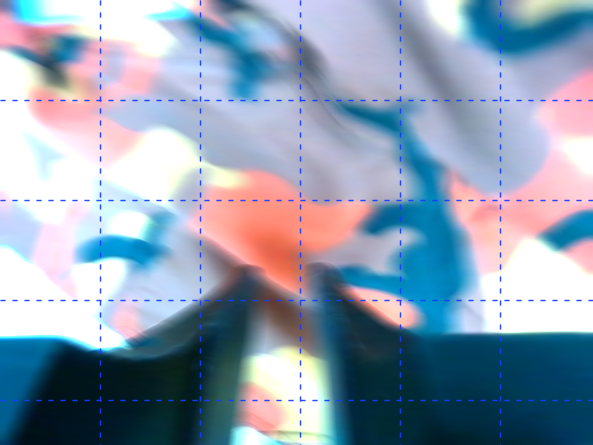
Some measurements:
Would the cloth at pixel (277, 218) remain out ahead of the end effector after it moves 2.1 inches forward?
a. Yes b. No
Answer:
b.
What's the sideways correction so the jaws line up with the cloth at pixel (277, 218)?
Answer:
0.2 inches to the left
